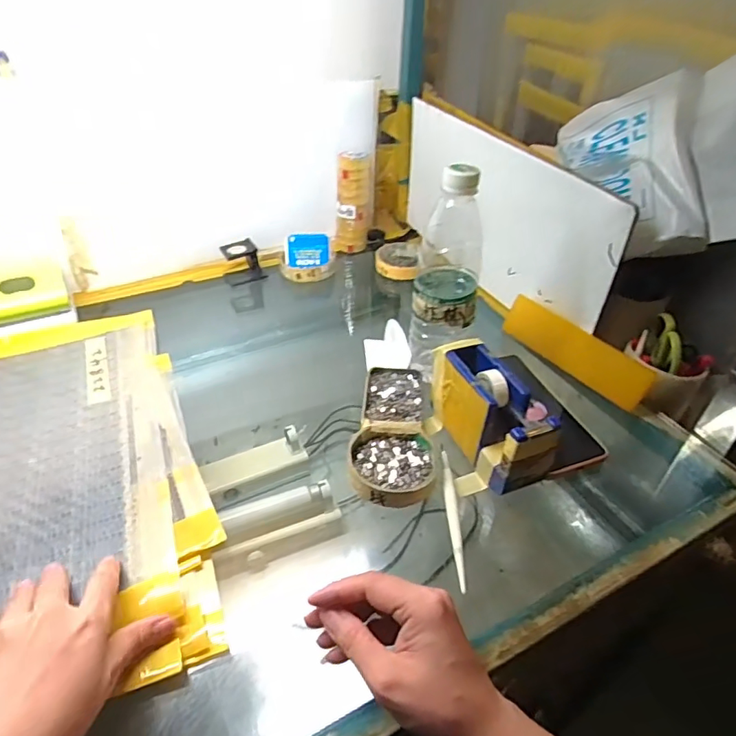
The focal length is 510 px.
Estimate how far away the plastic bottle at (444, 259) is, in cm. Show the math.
Edge pixels: (457, 163), (429, 381)
True size parallel to the image plane ≈ 22.0 cm
Size in the image = sqrt((457 - 429)^2 + (381 - 163)^2) = 220 px
Depth = focal length * true size / size in the image = 510 * 22.0 / 220 = 51.0 cm
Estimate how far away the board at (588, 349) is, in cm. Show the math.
Edge pixels: (510, 308), (646, 395)
True size parallel to the image plane ≈ 18.8 cm
Size in the image = sqrt((646 - 510)^2 + (395 - 308)^2) = 161 px
Depth = focal length * true size / size in the image = 510 * 18.8 / 161 = 59.6 cm
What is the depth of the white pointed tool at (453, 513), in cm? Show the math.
Edge pixels: (443, 450), (464, 594)
True size parallel to the image plane ≈ 12.2 cm
Size in the image = sqrt((464 - 443)^2 + (594 - 450)^2) = 146 px
Depth = focal length * true size / size in the image = 510 * 12.2 / 146 = 42.6 cm
